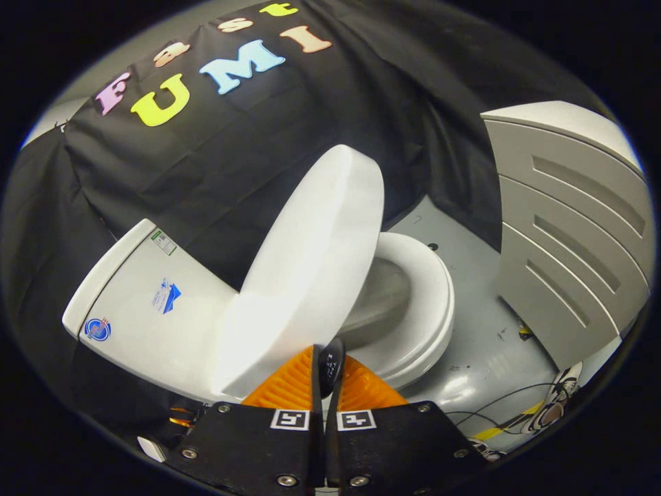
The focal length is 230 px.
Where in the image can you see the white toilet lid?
(310,266)

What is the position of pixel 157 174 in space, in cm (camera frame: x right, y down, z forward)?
(-79.1, -39.8, 75.6)

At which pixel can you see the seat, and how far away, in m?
(427, 310), 0.250 m

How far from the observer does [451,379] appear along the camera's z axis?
1.271ft

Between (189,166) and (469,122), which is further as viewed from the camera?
(189,166)

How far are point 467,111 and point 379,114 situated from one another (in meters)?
0.411

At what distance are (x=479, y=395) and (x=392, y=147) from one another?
111.2 cm

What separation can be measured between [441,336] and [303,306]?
19.4cm

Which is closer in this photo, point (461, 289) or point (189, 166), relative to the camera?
point (461, 289)

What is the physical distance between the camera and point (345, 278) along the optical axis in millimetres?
126

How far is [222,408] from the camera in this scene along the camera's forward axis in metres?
0.059

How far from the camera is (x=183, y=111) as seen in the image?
2.204 ft

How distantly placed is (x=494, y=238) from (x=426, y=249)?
1.788 feet

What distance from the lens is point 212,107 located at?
0.700m

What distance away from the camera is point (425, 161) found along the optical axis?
96.7cm

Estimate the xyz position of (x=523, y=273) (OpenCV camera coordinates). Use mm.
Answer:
(393, 53, 331)

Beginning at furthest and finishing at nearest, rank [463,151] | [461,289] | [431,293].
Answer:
[463,151] → [461,289] → [431,293]

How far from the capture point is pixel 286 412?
0.062 metres

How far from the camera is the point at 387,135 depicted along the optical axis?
0.902 meters
